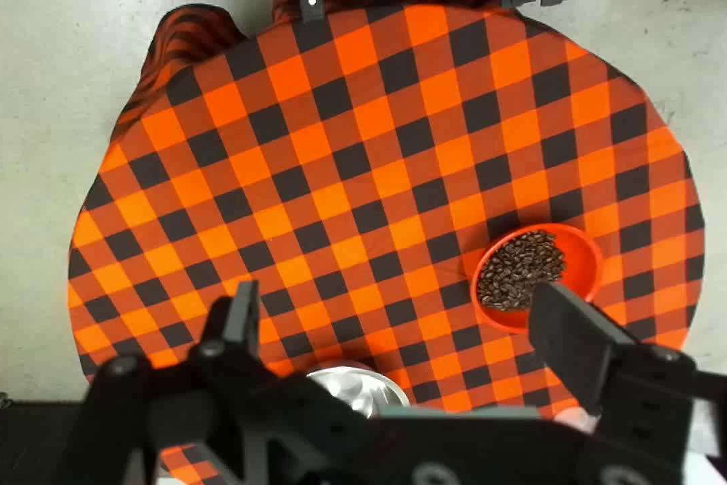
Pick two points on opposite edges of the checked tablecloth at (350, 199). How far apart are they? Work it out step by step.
True size: about 81.0 cm
Opposite edges: (96, 178), (703, 229)
Size in the image = sqrt((703 - 96)^2 + (229 - 178)^2) = 609 px
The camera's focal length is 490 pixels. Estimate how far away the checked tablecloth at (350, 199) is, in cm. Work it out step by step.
Distance from the camera = focal length * true size / size in the image = 490 * 81.0 / 609 = 65.2 cm
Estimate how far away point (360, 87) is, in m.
0.585
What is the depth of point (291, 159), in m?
0.627
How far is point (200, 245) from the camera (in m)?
0.683
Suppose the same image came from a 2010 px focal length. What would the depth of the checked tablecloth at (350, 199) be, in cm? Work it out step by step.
Distance from the camera = focal length * true size / size in the image = 2010 * 81.0 / 609 = 267.3 cm
